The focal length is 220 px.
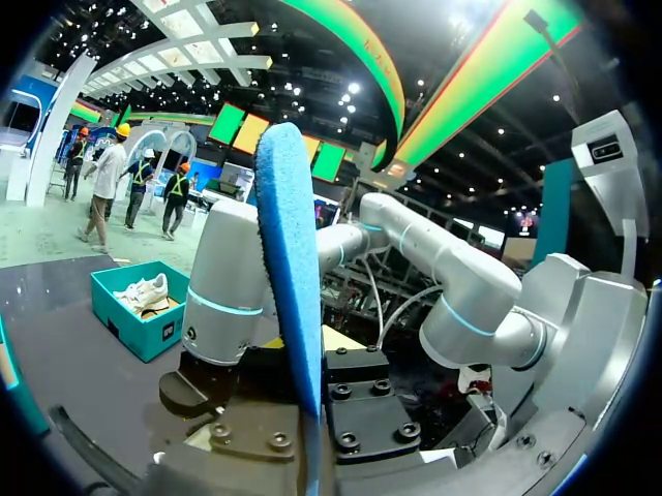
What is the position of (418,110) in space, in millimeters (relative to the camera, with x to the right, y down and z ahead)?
(2131, -3095, 3890)

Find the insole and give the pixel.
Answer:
[291, 280]

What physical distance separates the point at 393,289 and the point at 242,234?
7.411 ft

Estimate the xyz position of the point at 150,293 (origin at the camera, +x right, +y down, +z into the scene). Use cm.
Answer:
(-58.1, 15.6, 55.3)

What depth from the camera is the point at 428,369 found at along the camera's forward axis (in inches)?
88.53

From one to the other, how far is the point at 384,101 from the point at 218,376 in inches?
190.15

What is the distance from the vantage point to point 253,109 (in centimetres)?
563.9

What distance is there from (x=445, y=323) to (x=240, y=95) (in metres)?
7.206

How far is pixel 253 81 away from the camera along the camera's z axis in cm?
437.8

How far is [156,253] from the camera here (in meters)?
2.573

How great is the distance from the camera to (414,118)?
161.99 inches

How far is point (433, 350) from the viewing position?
11.07 inches

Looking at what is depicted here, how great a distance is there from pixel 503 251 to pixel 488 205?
1527 mm

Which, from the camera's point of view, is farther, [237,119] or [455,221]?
[237,119]

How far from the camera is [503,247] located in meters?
5.014

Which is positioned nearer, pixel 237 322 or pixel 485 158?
pixel 237 322

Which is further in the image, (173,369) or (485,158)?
(485,158)

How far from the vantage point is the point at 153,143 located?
3.616 m
